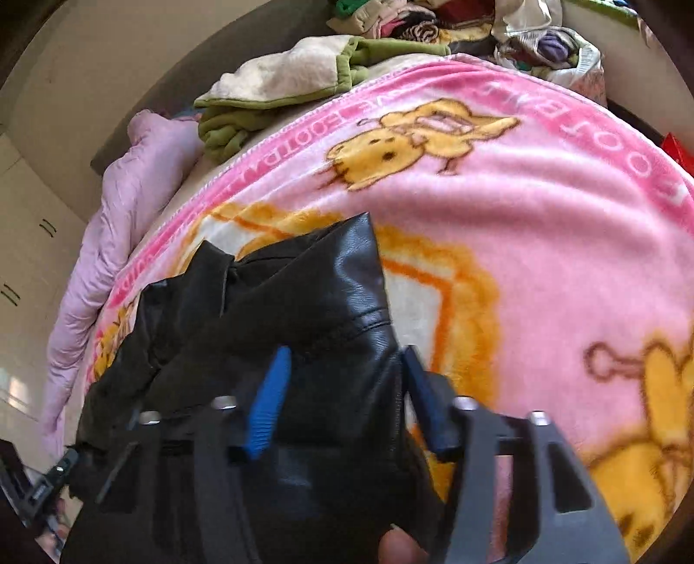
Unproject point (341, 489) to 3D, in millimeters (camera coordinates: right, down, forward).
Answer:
(-2, 84, 86)

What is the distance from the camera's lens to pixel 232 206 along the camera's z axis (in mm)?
351

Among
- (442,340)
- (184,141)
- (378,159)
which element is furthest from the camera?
(184,141)

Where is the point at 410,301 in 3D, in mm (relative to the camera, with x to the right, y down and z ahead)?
(39, 10, 153)

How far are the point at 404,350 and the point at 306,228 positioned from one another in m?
0.15

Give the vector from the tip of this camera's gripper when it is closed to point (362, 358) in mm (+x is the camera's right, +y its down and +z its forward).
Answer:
(7, -5, -18)

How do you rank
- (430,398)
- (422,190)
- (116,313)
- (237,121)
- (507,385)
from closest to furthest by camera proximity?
(430,398)
(507,385)
(422,190)
(116,313)
(237,121)

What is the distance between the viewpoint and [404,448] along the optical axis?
92mm

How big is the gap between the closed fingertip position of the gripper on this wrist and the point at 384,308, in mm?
32

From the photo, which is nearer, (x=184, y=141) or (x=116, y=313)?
(x=116, y=313)

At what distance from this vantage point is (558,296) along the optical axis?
10.7cm

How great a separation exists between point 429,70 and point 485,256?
0.43 m

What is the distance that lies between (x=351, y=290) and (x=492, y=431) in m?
0.08

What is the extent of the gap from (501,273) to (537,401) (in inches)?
2.87

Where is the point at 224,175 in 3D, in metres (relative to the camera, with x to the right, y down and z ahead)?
(-0.243, -0.219, 0.464)

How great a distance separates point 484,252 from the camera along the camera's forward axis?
143mm

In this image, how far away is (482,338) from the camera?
4.75 inches

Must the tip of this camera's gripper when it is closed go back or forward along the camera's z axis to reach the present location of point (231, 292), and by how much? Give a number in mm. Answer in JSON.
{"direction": "forward", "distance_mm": 79}

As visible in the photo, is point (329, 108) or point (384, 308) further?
point (329, 108)

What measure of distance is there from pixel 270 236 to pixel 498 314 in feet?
0.69

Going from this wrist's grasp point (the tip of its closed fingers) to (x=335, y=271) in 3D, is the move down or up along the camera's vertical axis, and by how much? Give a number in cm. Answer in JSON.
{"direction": "up", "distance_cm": 4.3}

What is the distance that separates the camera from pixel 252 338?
0.13 meters

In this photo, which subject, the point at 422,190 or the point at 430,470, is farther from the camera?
the point at 422,190

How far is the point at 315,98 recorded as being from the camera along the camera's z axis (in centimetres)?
52.6

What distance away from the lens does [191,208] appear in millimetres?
466

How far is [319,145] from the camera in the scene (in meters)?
0.34

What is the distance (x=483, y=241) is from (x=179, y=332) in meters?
0.24
